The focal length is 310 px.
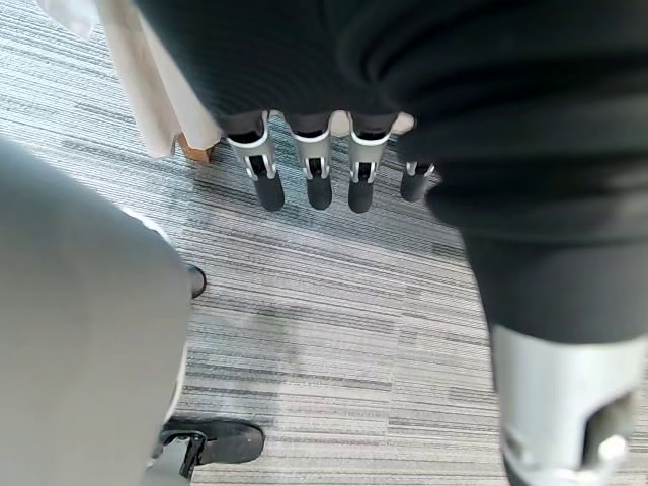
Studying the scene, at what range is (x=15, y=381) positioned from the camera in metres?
0.081

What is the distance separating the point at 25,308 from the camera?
0.084 meters

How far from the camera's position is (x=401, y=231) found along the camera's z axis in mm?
581

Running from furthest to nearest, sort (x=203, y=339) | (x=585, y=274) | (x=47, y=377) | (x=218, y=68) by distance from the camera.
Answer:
(x=203, y=339) > (x=47, y=377) > (x=218, y=68) > (x=585, y=274)

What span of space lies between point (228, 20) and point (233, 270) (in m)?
0.475

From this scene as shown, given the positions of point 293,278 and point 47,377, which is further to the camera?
point 293,278

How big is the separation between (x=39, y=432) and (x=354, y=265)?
0.481m

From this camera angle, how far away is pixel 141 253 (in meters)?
0.120

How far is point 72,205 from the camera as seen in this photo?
0.333ft

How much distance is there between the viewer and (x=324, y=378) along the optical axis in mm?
527

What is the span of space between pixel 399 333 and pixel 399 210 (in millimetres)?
233

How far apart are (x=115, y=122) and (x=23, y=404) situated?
0.541 m

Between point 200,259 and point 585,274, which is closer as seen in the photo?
point 585,274

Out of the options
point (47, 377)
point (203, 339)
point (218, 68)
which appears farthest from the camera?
point (203, 339)

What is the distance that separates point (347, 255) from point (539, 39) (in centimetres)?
51.5

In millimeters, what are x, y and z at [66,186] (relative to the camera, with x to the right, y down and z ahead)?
(-90, -22, 103)

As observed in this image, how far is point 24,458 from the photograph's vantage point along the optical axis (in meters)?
0.085

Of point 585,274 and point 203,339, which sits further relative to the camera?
point 203,339

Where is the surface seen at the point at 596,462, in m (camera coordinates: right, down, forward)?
(0.048, 0.038, 0.054)

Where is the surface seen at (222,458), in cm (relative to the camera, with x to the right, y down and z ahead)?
(-17.4, 32.4, 47.8)

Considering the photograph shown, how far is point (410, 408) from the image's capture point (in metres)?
0.559

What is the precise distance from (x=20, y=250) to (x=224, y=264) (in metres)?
0.424

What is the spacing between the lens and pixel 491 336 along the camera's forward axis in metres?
0.060
